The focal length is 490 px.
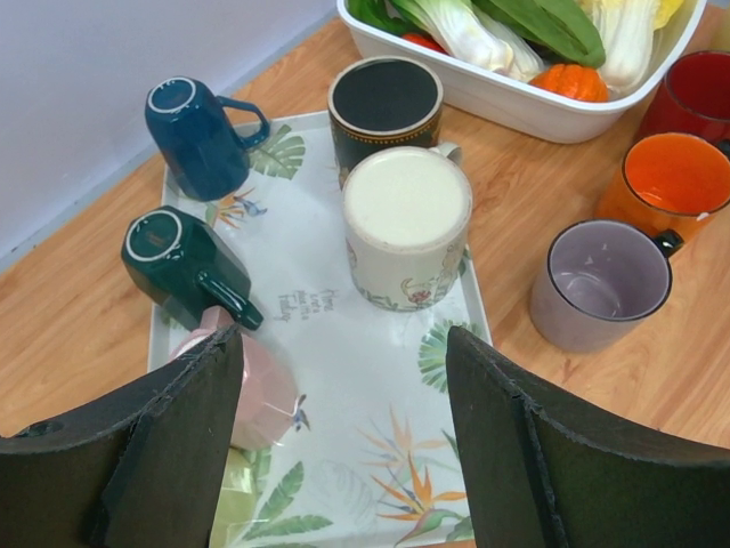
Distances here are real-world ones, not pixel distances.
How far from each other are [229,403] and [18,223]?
0.544 metres

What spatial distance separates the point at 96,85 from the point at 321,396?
1.313 ft

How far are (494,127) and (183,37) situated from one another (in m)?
0.366

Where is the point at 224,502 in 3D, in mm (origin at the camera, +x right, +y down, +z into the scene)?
(-115, 186, 394)

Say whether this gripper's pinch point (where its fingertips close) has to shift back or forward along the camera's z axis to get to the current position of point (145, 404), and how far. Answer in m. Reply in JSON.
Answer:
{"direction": "back", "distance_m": 0.065}

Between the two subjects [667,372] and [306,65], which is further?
[306,65]

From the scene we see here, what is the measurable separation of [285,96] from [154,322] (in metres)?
0.321

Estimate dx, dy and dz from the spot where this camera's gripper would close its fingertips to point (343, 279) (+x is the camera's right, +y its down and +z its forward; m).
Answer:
(-0.014, -0.014, 0.331)

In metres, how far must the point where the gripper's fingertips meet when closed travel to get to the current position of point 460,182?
0.269

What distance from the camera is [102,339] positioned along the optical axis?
18.80 inches

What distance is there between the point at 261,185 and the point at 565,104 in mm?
316

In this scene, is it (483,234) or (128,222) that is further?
(128,222)

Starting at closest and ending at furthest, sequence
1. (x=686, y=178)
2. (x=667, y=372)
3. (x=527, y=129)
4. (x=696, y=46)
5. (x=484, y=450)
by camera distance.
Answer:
(x=484, y=450)
(x=667, y=372)
(x=686, y=178)
(x=527, y=129)
(x=696, y=46)

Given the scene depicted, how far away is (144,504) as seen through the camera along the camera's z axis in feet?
0.239

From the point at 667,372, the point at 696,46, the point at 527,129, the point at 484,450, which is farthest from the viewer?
the point at 696,46

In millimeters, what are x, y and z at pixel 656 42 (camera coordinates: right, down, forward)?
(314, -249, 540)

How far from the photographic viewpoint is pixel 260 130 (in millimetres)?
553

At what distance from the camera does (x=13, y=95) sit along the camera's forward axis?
453mm

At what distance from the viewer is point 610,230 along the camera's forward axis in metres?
0.400

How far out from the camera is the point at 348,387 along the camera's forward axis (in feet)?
1.417

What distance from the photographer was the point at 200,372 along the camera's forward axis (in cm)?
10.2

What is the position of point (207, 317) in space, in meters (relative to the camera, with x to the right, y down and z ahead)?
(-0.130, 0.036, 0.400)

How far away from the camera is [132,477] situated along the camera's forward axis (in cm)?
6.9

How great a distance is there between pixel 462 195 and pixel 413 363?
0.502ft

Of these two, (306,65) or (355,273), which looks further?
(306,65)

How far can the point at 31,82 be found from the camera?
0.459 metres

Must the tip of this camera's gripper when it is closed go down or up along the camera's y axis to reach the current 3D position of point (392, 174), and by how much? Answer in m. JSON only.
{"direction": "up", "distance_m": 0.099}
